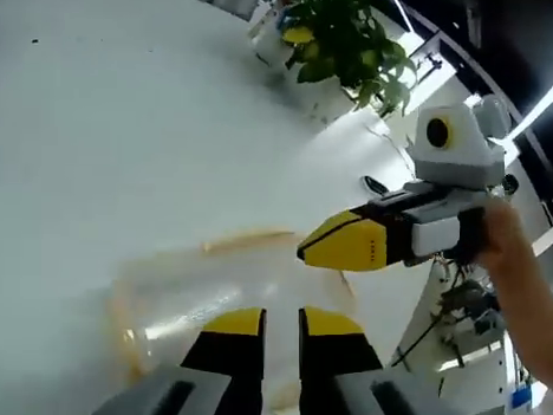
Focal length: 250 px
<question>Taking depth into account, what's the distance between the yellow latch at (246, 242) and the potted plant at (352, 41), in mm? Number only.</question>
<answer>448</answer>
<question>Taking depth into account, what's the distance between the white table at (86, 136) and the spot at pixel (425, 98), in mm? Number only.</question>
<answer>5353</answer>
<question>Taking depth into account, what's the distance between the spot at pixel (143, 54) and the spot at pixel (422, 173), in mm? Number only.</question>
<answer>419</answer>
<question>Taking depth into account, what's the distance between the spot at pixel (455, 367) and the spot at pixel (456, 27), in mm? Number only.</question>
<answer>5468</answer>
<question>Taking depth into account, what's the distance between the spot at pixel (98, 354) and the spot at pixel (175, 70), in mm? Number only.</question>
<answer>391</answer>
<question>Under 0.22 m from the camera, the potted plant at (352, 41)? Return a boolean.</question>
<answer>false</answer>
